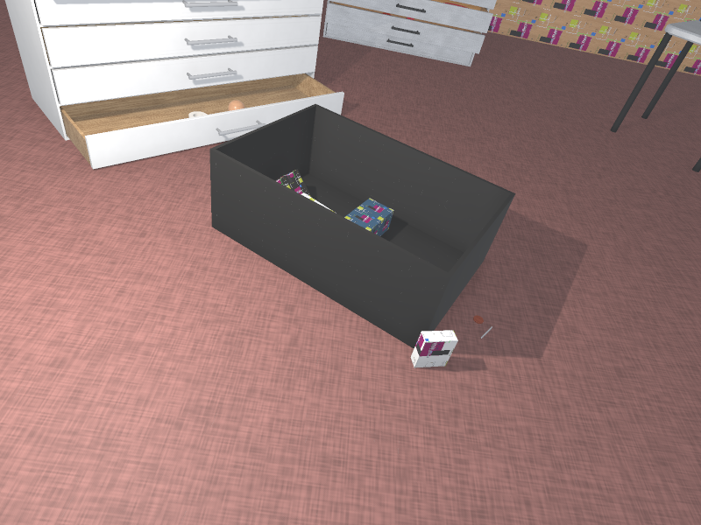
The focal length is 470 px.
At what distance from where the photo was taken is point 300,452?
0.794 metres

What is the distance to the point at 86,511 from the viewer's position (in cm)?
67.6

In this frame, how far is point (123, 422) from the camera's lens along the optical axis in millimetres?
782

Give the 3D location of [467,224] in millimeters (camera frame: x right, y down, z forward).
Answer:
(307, -100, 1240)

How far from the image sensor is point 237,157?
113.1 cm

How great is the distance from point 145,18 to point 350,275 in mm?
954

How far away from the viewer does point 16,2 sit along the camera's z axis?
1241 millimetres

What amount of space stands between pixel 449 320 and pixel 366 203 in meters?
0.391

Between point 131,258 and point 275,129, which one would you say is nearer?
point 131,258

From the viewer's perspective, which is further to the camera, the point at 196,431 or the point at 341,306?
the point at 341,306

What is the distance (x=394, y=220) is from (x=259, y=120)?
585 millimetres

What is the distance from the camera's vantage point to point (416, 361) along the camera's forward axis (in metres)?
0.956

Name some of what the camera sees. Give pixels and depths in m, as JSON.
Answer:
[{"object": "box", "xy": [434, 348], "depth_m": 0.935}]

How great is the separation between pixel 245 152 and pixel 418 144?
2.611 feet

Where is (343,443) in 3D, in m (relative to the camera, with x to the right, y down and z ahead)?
(-0.011, 0.315, 0.821)

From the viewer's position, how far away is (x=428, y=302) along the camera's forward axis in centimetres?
91.8

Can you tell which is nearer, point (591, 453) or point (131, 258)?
point (591, 453)

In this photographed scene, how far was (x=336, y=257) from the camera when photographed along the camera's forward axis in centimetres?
99.9
